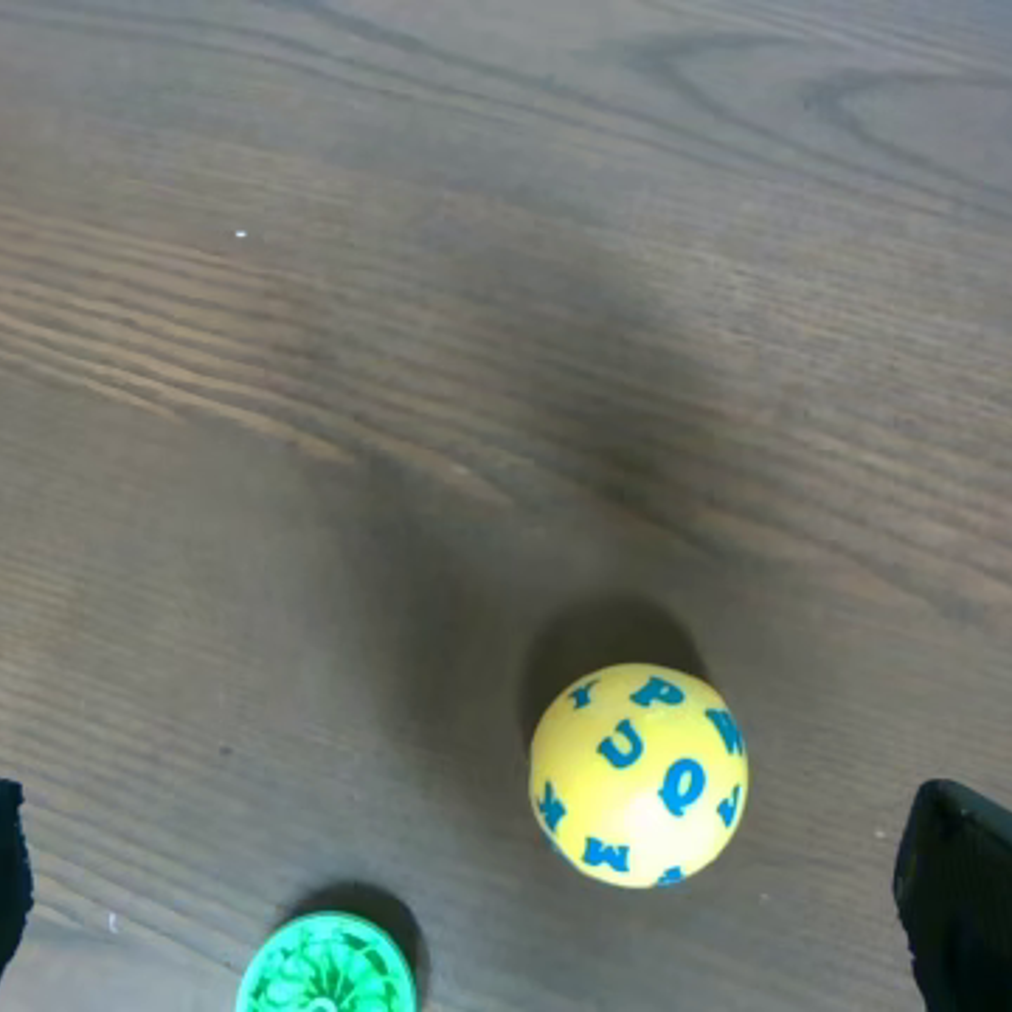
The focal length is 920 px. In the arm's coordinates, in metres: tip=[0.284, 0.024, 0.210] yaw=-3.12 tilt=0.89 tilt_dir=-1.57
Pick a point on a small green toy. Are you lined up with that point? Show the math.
Small green toy: at (327, 968)
Where the gripper would land if it went straight down: (427, 897)
Gap right in the picture ≈ -0.028 m
Gap up in the picture ≈ -0.021 m
Picture right, in the arm's axes = (cos(yaw), sin(yaw)) = (cos(-3.12), sin(-3.12)) = (-1.000, -0.022)
Picture up, in the arm's axes = (-sin(yaw), cos(yaw)) = (0.022, -1.000)
Move = gap right · picture right + gap up · picture up = -0.028 · (-1.000, -0.022) + (-0.021) · (0.022, -1.000) = (0.028, 0.022) m
Target = tip + move = (0.284, 0.024) + (0.028, 0.022) = (0.312, 0.046) m
Distance to move = √(0.028² + 0.022²) = 0.036 m
Lined up (within 0.02 m)? 0.036 ≥ 0.02, so no
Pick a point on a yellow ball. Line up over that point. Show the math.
Yellow ball: at (642, 768)
Where the gripper would land if it went straight down: (427, 897)
Gap right in the picture ≈ 0.058 m
Gap up in the picture ≈ 0.031 m
Picture right, in the arm's axes = (cos(yaw), sin(yaw)) = (cos(-3.12), sin(-3.12)) = (-1.000, -0.022)
Picture up, in the arm's axes = (-sin(yaw), cos(yaw)) = (0.022, -1.000)
Move = gap right · picture right + gap up · picture up = 0.058 · (-1.000, -0.022) + 0.031 · (0.022, -1.000) = (-0.057, -0.032) m
Target = tip + move = (0.284, 0.024) + (-0.057, -0.032) = (0.227, -0.008) m
Distance to move = √((-0.057)² + (-0.032)²) = 0.065 m
Lined up before the move (within 0.02 m)? 0.065 ≥ 0.02, so no
